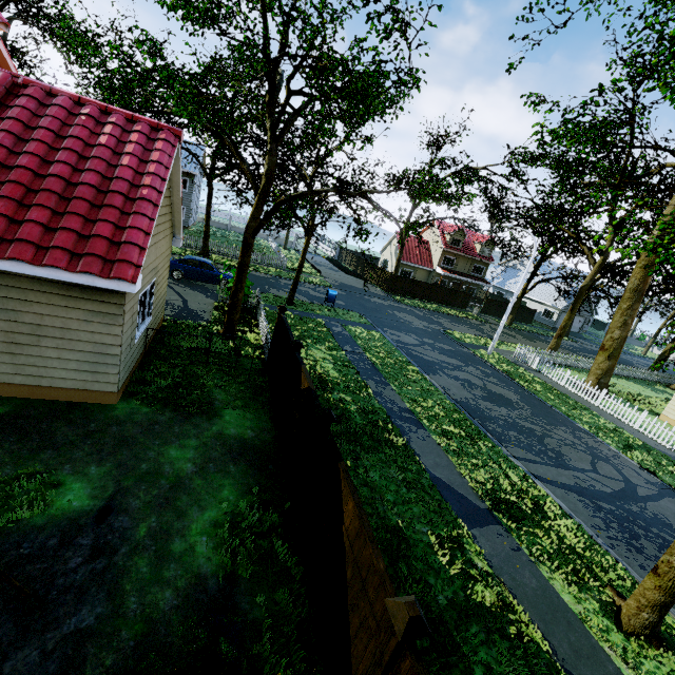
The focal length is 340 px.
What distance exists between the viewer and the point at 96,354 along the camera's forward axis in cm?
773

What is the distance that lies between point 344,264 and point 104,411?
47.6 metres

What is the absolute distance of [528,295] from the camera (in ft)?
170

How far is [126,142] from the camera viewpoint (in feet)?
26.9

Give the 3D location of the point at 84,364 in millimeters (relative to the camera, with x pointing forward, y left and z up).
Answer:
(7742, 5795, -617)

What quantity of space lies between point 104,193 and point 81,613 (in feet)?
25.1

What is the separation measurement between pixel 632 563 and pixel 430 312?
88.7 ft

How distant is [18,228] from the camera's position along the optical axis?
21.3ft

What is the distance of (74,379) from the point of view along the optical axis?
7812 mm

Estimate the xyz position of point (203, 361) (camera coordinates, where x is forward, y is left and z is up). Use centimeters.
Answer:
(1145, 456, -81)

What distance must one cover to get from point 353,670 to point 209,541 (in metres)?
3.04

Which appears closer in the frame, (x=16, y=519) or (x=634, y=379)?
(x=16, y=519)

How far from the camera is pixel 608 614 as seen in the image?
676 centimetres

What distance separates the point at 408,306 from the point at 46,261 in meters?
30.4

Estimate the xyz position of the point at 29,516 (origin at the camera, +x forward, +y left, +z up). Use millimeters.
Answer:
(5297, 4842, -2806)

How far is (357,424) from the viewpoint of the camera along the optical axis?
10547 millimetres

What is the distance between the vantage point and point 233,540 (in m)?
5.78

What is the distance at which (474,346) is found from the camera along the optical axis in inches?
1002

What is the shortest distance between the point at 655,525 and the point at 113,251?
53.9ft

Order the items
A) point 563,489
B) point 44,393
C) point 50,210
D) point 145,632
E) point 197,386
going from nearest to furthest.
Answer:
point 145,632, point 50,210, point 44,393, point 197,386, point 563,489

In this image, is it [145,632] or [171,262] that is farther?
[171,262]

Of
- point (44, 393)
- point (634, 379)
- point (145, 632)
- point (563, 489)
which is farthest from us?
point (634, 379)

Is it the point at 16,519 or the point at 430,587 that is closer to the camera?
the point at 16,519
